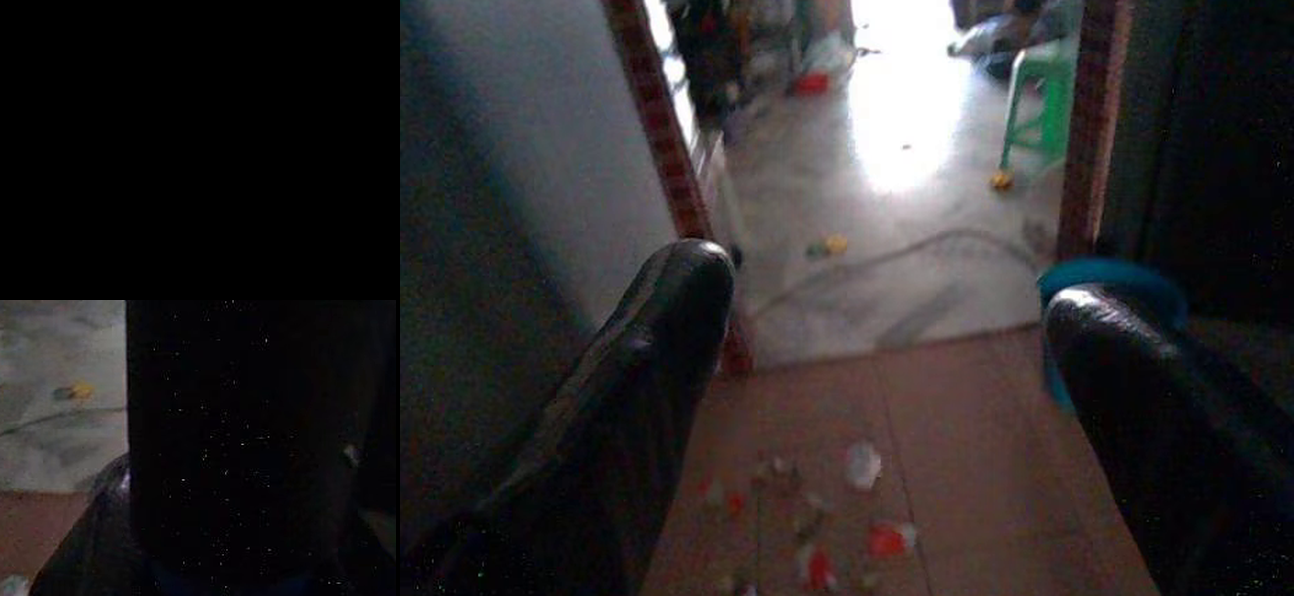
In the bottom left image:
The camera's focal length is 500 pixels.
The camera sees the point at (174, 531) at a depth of 6.0cm.
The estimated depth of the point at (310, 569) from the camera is 6.3cm.
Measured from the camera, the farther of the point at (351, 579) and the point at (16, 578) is the point at (16, 578).
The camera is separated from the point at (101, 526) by 6.6cm.
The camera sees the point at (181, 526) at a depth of 5.9cm.
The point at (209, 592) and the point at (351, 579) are 1.8cm apart.
